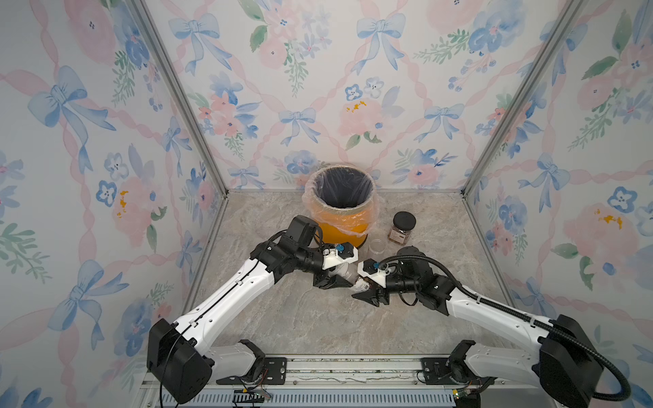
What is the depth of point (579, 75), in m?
0.698
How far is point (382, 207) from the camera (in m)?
1.177
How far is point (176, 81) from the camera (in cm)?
84.9
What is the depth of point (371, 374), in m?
0.763
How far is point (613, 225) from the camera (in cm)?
60.7
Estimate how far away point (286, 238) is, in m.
0.589
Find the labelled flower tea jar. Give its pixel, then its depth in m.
(404, 220), 0.992 m
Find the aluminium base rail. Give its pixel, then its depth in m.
(407, 380), 0.747 m
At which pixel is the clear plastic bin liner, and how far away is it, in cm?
(333, 195), 102.9 cm
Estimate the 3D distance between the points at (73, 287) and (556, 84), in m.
1.372
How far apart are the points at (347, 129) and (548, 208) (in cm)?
73.3
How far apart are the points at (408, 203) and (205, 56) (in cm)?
96.7
